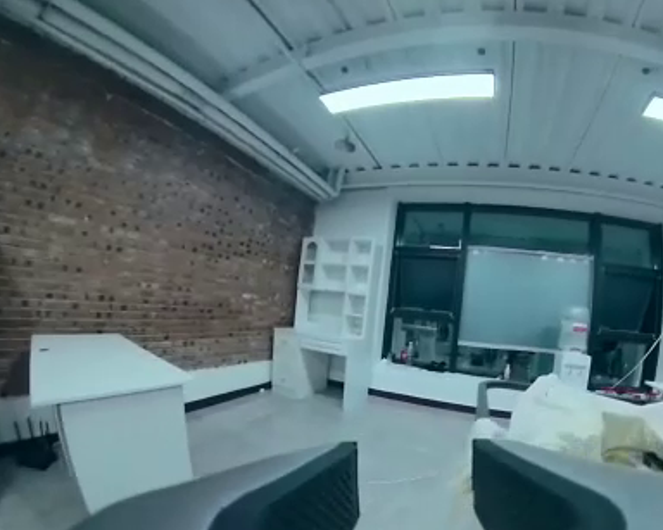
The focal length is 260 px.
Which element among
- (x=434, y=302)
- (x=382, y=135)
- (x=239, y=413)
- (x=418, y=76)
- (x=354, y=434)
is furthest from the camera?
(x=434, y=302)

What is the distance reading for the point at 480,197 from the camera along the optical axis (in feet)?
9.310

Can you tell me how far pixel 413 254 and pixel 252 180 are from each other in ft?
6.787

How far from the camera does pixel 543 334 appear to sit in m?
2.264

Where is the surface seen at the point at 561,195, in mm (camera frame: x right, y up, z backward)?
(2479, 919, -2206)

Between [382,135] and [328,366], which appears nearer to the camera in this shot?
[382,135]

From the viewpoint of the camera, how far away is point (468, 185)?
8.966 ft

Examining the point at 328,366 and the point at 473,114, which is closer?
the point at 473,114

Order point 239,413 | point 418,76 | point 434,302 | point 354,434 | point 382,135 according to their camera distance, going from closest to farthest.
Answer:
point 418,76
point 354,434
point 239,413
point 382,135
point 434,302

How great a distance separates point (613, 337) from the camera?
1759 millimetres

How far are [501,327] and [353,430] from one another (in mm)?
2063

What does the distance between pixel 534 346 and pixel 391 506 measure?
8.100 feet

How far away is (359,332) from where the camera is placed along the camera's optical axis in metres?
2.826

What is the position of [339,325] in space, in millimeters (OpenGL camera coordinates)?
(80, -741, -3204)

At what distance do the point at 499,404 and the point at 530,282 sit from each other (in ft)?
4.943

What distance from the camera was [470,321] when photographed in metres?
2.748

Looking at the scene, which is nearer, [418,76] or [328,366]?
[418,76]

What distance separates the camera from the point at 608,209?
1978 mm

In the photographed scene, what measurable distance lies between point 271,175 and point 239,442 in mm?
2681

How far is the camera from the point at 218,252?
100.51 inches

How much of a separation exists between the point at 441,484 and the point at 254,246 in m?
2.762

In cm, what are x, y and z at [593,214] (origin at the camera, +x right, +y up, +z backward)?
(307.7, 79.9, -219.8)

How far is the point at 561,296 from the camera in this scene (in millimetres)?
2238
